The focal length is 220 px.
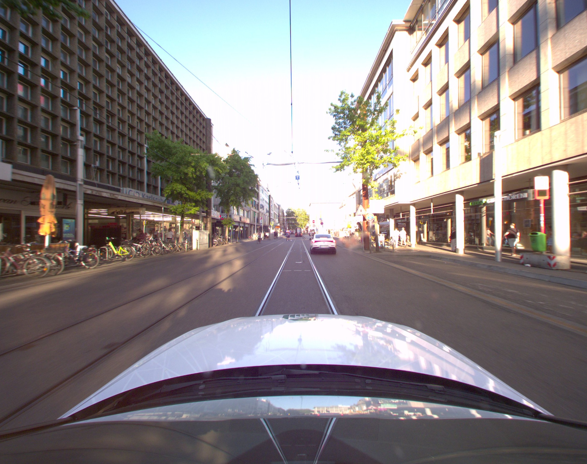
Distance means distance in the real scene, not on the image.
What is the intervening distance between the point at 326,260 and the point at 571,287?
8462 mm

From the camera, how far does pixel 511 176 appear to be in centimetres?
1006

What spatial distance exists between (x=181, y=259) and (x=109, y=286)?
6.38m

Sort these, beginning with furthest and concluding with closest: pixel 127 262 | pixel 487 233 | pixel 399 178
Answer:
pixel 487 233 → pixel 399 178 → pixel 127 262

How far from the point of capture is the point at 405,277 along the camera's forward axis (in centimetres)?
737

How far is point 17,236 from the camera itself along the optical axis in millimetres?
12055

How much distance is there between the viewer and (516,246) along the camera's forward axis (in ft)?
39.5

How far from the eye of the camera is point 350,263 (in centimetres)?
1095

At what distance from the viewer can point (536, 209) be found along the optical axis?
13.4 metres

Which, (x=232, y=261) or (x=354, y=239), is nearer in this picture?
(x=232, y=261)

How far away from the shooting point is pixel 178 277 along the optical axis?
7822 mm

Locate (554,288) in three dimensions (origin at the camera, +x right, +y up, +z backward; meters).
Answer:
(6.70, -1.49, -5.72)

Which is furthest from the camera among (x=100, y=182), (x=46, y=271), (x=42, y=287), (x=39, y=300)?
(x=100, y=182)

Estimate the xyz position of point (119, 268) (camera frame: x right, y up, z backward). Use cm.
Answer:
(-746, -157, -922)

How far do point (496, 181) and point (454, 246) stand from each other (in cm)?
569

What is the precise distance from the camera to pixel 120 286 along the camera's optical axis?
21.1 feet

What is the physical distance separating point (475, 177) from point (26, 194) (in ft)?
75.0

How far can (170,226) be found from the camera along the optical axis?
2368cm

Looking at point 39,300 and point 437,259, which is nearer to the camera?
point 39,300

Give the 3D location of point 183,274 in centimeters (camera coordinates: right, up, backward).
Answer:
(-435, -165, -840)

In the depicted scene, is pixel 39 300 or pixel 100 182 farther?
pixel 100 182

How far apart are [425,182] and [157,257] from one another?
19.0 meters

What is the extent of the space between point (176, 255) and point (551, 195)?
1913 cm
